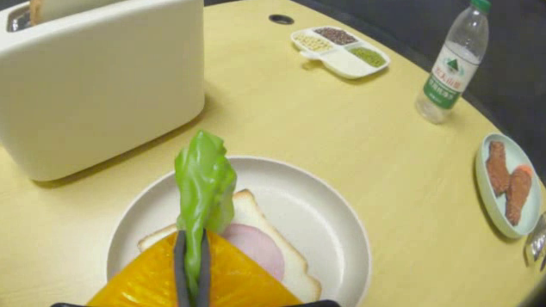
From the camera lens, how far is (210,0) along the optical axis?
0.700m

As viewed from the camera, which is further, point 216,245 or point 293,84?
point 293,84

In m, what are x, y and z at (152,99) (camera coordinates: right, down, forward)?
(-0.105, -0.055, 0.229)

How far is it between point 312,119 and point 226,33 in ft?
0.865

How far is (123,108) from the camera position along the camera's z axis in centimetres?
21.1

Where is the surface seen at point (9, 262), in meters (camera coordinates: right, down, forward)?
(-0.227, 0.130, 0.156)

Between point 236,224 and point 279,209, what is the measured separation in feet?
0.160

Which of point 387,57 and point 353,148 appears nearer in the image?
point 353,148

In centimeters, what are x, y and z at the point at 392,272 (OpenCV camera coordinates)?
(12.5, 13.2, 23.7)

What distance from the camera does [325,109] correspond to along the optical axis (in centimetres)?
36.8

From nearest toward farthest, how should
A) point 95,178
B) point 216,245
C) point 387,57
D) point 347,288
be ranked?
1. point 216,245
2. point 347,288
3. point 95,178
4. point 387,57

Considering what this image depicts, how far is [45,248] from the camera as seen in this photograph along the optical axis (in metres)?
0.180

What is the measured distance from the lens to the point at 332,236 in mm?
237

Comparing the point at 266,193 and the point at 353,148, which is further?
the point at 353,148

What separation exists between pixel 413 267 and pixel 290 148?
0.679 ft

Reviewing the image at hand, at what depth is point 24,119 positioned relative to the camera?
147 mm

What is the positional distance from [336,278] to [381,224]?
87mm

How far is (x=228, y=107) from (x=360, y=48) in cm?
30.0

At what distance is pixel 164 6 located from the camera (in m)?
0.166

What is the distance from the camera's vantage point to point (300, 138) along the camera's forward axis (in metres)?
0.327

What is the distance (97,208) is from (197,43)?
0.197 metres

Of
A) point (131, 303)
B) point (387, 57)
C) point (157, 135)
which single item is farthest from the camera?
point (387, 57)

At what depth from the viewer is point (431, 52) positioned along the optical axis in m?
0.574
